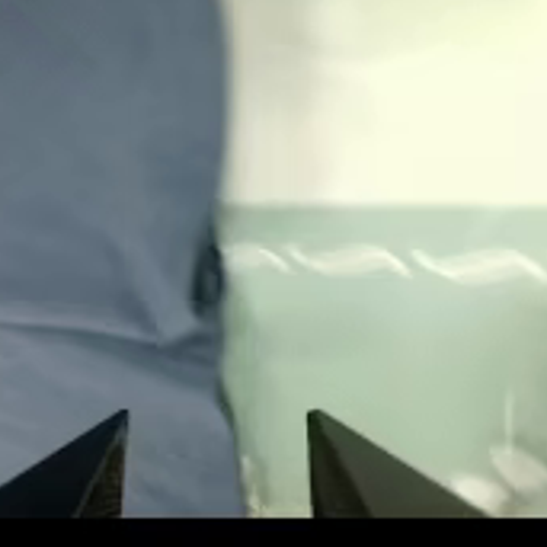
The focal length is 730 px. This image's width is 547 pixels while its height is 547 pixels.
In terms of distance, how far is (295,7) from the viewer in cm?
19.0

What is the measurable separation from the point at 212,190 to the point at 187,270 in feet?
0.115

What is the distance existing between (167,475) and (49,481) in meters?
0.192

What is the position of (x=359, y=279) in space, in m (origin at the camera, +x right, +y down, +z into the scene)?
(0.027, 0.002, 0.235)

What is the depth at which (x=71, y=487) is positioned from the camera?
0.138 metres

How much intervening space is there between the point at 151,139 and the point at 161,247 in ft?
0.134

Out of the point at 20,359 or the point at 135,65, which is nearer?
the point at 135,65

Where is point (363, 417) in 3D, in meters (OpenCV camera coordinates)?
(0.033, 0.053, 0.271)

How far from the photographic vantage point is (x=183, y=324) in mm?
268

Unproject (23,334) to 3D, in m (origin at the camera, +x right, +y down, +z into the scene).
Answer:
(-0.106, 0.026, 0.303)

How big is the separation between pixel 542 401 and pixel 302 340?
0.079 meters

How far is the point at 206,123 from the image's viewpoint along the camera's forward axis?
0.218 meters

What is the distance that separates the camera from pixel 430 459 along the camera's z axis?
10.80 inches

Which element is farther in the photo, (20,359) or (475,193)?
(20,359)

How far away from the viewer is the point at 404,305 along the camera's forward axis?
0.775 ft

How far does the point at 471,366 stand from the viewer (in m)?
0.242

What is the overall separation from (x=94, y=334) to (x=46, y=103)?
0.324 ft

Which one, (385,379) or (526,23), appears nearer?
(526,23)

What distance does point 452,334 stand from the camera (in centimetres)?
23.8

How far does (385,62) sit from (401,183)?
0.118 feet

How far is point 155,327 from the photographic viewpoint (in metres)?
0.274
